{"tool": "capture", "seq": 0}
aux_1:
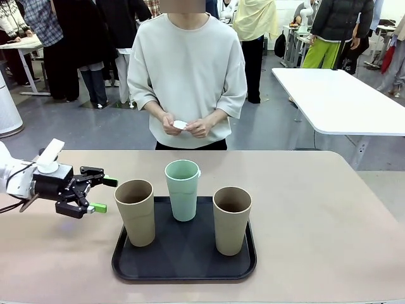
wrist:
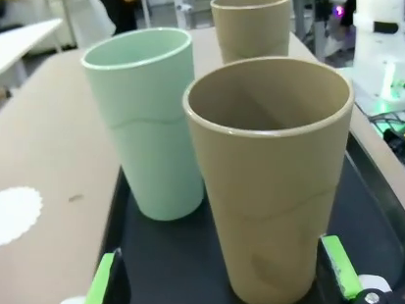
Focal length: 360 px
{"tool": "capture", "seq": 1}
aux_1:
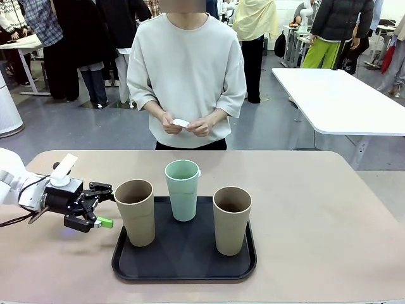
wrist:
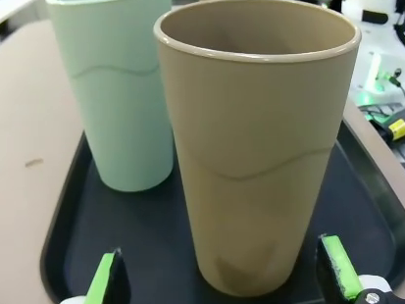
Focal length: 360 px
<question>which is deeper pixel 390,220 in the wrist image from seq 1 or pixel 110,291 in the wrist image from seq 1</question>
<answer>pixel 390,220 in the wrist image from seq 1</answer>
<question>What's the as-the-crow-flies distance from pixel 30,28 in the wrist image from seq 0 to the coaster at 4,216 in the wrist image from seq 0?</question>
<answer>1229mm</answer>
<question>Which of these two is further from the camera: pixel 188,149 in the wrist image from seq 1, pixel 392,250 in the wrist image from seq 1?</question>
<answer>pixel 392,250 in the wrist image from seq 1</answer>
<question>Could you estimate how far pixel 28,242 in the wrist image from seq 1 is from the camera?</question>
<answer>249mm</answer>
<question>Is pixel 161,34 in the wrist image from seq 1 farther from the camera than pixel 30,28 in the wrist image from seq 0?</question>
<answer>no</answer>
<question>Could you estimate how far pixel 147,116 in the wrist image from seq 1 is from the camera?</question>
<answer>250mm</answer>
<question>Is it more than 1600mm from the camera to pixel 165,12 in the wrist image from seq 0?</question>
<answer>yes</answer>
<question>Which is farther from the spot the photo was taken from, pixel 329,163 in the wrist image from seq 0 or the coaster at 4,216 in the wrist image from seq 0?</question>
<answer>the coaster at 4,216 in the wrist image from seq 0</answer>
